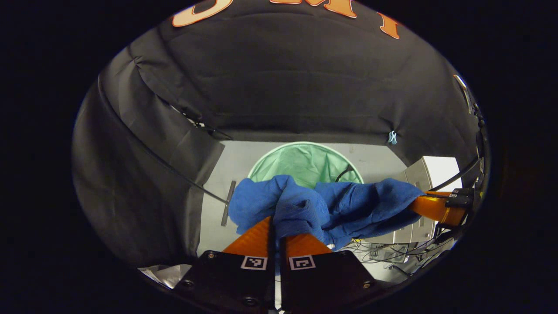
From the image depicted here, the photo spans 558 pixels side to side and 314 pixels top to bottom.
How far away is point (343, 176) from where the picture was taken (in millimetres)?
457

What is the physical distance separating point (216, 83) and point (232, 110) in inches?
8.55

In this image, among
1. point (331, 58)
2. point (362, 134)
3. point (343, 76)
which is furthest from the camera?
point (362, 134)

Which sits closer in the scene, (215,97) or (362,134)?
(215,97)

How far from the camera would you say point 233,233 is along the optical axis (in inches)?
27.74

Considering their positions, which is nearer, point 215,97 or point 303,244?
point 303,244

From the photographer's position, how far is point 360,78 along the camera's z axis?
1.553ft

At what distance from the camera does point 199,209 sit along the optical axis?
2.572 ft

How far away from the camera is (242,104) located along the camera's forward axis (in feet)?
2.292

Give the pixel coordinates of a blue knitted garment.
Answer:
(322,209)

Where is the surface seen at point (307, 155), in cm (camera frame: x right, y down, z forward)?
(11.0, -1.1, 52.9)

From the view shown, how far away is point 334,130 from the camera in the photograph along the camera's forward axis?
2.799 feet

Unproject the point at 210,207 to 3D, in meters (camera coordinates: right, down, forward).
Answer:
(-0.455, 0.370, 0.799)

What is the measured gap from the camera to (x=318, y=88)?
22.80 inches

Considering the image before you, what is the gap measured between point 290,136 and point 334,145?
0.342 m

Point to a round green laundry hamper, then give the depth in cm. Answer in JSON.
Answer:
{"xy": [304, 163], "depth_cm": 57.6}

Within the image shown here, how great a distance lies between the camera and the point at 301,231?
116mm

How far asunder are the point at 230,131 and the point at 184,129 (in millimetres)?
322

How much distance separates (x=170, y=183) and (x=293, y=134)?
87.8 cm
